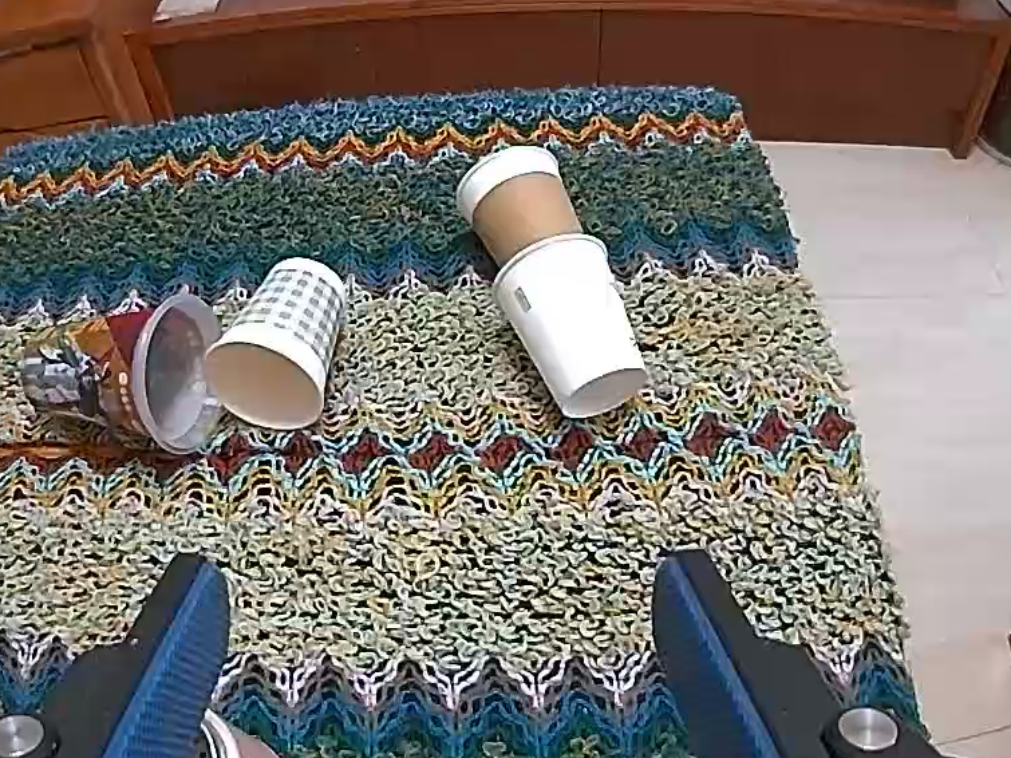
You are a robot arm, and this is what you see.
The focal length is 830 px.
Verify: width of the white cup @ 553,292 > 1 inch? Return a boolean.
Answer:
true
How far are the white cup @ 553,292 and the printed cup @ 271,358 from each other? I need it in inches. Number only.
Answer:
6.1
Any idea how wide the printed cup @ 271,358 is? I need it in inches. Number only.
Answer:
2.3
